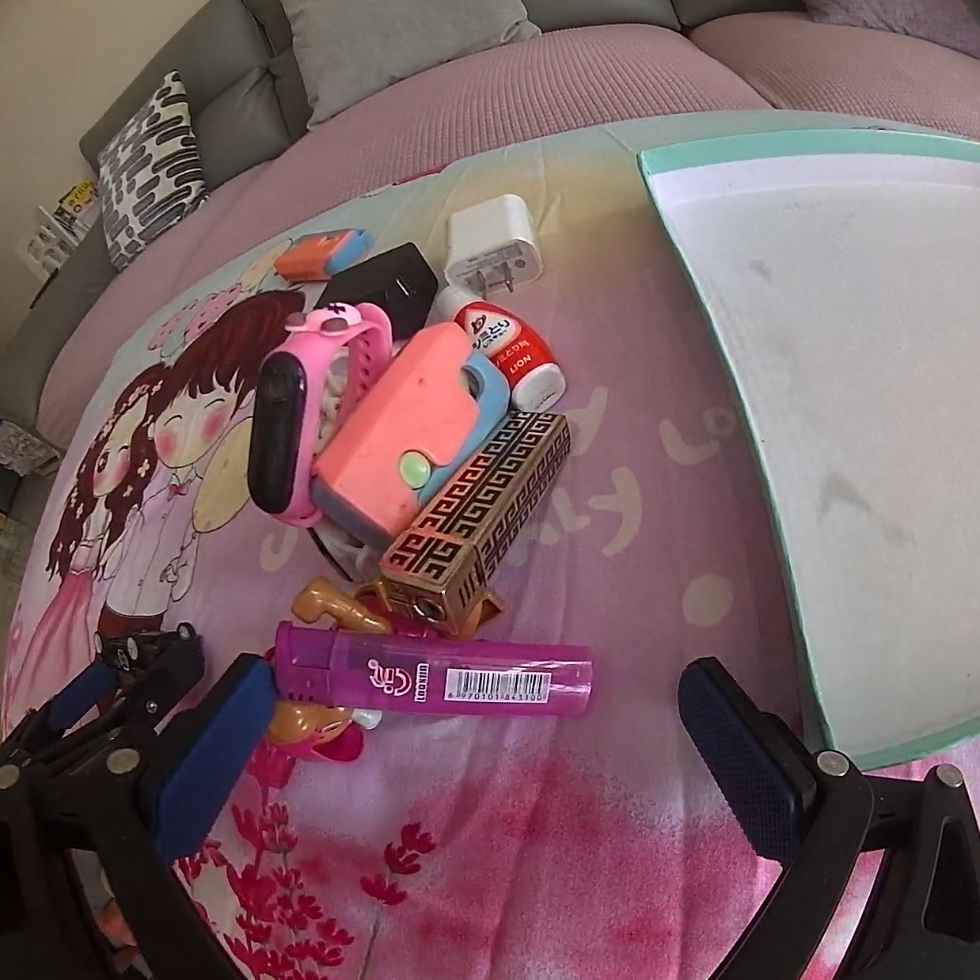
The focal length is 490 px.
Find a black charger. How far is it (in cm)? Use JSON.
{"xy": [385, 286], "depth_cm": 19.1}
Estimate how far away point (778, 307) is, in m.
0.138
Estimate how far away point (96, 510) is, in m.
0.299
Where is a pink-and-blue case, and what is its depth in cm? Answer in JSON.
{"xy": [402, 431], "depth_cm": 13.1}
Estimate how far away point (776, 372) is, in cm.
13.1
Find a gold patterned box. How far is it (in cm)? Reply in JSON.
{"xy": [477, 524], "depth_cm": 11.9}
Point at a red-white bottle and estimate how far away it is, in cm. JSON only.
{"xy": [511, 346], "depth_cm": 16.2}
